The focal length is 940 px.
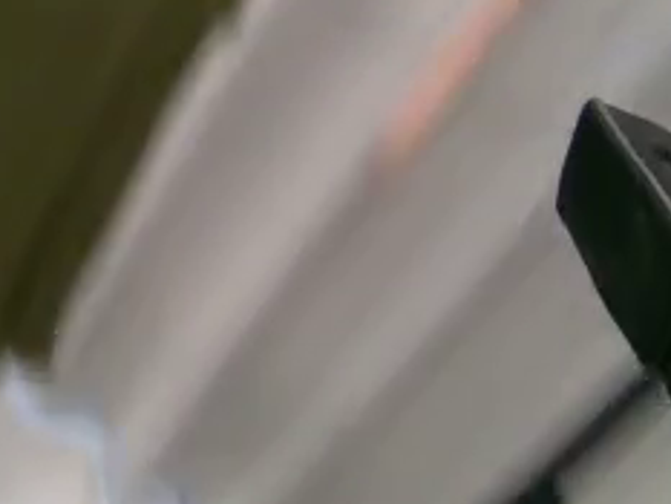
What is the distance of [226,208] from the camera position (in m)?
1.24

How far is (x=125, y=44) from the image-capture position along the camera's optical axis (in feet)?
1.91

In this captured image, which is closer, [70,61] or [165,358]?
[70,61]

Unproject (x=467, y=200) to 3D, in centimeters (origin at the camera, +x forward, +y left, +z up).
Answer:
(114.3, -14.8, 6.3)

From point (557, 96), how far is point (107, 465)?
81.0 cm

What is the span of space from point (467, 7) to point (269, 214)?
35.2 centimetres

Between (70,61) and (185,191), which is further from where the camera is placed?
(185,191)

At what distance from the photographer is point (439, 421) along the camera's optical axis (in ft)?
4.14

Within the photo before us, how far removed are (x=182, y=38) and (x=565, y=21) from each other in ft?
1.93

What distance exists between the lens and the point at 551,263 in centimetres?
116.2

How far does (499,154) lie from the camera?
112.3 cm

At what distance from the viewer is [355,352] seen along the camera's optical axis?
1.22 metres

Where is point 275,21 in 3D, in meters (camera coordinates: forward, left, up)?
(1.124, 0.074, 0.279)

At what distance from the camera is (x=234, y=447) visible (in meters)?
1.32

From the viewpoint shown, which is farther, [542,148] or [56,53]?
[542,148]

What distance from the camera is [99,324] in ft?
4.36

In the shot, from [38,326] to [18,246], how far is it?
0.10 meters

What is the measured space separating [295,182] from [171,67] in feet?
1.87

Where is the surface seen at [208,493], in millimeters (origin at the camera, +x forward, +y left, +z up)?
(1353, 183, -342)

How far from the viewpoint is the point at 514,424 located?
1.24 metres

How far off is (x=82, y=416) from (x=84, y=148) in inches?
34.72
